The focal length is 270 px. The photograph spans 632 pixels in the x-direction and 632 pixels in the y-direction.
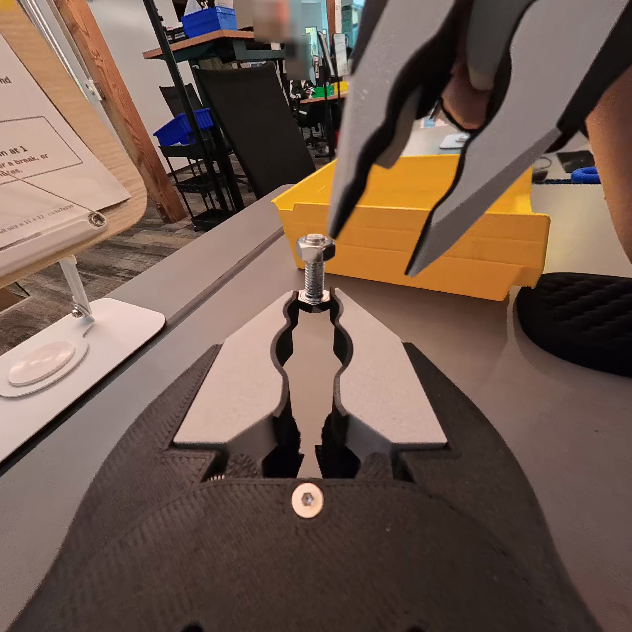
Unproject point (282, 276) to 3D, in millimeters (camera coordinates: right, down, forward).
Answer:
(-49, -59, 391)

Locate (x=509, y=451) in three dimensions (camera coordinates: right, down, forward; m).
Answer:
(0.045, 0.031, 0.062)

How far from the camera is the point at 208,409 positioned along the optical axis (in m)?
0.07

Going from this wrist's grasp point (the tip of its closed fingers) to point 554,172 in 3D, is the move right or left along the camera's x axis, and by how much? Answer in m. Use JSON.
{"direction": "right", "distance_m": 0.581}

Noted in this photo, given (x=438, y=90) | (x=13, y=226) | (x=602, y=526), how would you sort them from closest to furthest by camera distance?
(x=438, y=90), (x=602, y=526), (x=13, y=226)

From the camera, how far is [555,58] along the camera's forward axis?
0.271ft

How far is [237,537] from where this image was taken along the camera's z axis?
46mm

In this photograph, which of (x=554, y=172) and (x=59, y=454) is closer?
(x=59, y=454)

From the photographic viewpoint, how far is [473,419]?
0.07 metres

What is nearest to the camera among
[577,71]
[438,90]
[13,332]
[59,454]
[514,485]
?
[514,485]

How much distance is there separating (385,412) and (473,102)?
16.3 cm

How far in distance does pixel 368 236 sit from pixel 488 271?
0.13m

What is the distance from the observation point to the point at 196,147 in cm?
195.0

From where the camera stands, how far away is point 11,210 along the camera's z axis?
203 mm

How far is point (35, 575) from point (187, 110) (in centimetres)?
201.3

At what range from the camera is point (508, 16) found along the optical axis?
0.10 meters

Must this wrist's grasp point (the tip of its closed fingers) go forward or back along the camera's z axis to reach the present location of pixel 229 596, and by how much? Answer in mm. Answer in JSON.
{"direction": "back", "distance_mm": 113}

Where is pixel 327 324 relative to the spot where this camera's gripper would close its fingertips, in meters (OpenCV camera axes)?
(0.014, 0.024, 0.149)

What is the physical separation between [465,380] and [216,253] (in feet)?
1.41

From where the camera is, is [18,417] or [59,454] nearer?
[59,454]

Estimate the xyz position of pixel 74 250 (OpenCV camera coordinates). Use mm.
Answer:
(-216, -59, 238)

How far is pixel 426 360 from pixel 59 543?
262 millimetres

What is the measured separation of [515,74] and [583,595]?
0.23 metres

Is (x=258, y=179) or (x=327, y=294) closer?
(x=327, y=294)

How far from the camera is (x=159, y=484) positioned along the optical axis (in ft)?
0.18

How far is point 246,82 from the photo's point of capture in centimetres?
84.0

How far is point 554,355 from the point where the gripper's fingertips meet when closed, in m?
0.23
